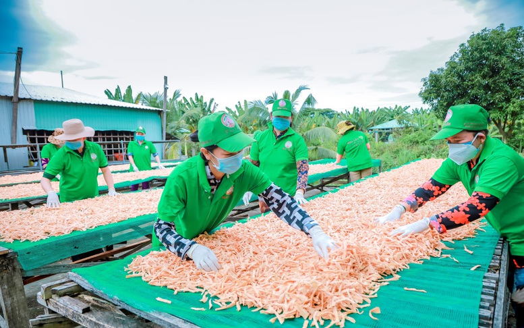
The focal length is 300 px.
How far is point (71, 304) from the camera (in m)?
1.382
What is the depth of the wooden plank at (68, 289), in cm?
149.1
